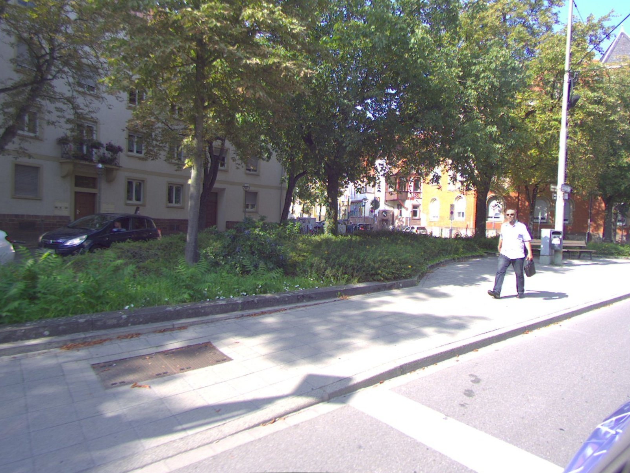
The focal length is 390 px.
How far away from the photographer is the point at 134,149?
24.8m

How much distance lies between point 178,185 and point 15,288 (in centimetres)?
2455

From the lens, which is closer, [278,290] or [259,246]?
[278,290]

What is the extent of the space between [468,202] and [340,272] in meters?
37.5

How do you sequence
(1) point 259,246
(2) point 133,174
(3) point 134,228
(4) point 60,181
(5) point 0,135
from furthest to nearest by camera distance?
(2) point 133,174 → (4) point 60,181 → (5) point 0,135 → (3) point 134,228 → (1) point 259,246

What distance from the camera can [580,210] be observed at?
3954 centimetres

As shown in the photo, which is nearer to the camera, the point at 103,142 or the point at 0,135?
the point at 0,135

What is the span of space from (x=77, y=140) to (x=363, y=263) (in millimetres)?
19315

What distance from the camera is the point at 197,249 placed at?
33.4 ft

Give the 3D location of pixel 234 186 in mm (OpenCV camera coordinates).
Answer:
(-6416, -3860, 30946)

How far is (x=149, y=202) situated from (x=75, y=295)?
893 inches

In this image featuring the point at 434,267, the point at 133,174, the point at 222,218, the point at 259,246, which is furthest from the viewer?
the point at 222,218

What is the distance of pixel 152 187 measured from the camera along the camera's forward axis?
25.8 metres

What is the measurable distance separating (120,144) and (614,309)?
24941mm

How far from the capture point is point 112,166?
890 inches

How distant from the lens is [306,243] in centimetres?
1187

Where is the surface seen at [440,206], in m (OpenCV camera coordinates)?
(14.55, -3.34, 46.07)

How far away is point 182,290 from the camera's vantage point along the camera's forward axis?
556 centimetres

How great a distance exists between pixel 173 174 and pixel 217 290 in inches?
903

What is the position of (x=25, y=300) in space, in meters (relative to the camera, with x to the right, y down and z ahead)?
(-3.30, 0.70, 4.32)

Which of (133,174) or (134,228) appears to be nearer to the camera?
(134,228)

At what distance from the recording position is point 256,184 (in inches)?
1270

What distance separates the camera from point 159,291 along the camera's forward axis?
5602mm
